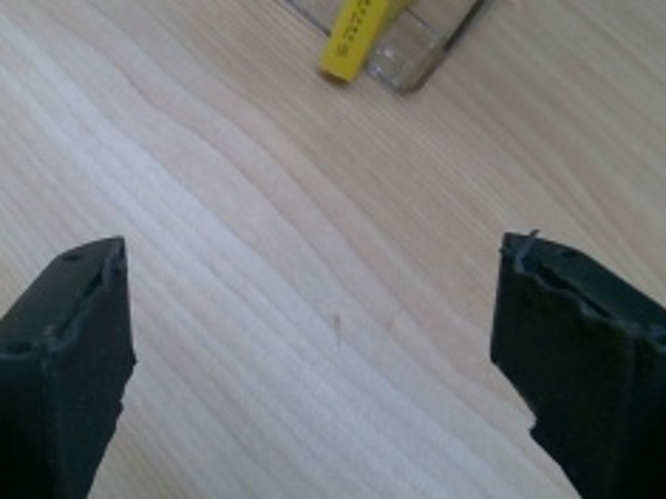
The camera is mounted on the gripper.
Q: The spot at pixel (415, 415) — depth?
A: Approximately 7.3 in
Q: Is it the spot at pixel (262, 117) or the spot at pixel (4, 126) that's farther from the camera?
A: The spot at pixel (262, 117)
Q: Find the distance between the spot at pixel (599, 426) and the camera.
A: Approximately 3.1 in
